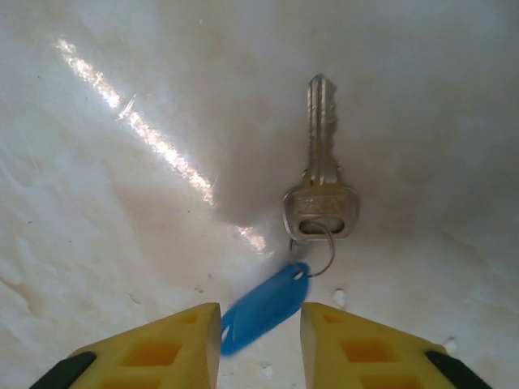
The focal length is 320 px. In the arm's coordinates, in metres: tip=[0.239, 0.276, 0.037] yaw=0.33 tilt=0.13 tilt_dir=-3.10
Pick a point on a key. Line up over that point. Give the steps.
Key: pixel (323, 198)
Where the gripper would land: (270, 262)
Offset right in the picture ≈ 0.018 m
Offset up in the picture ≈ 0.028 m
Picture right, in the arm's axes = (cos(yaw), sin(yaw)) = (cos(0.33), sin(0.33)) = (0.946, 0.324)
Picture up, in the arm's axes = (-sin(yaw), cos(yaw)) = (-0.324, 0.946)
Move = offset right * picture right + offset up * picture up = 0.018 * (0.946, 0.324) + 0.028 * (-0.324, 0.946) = (0.008, 0.032) m
Goal = tip + move = (0.239, 0.276) + (0.008, 0.032) = (0.247, 0.308) m
Distance to move = sqrt(0.008^2 + 0.032^2) = 0.033 m
Lined up before moving (within 0.02 m)? 0.033 >= 0.02, so no
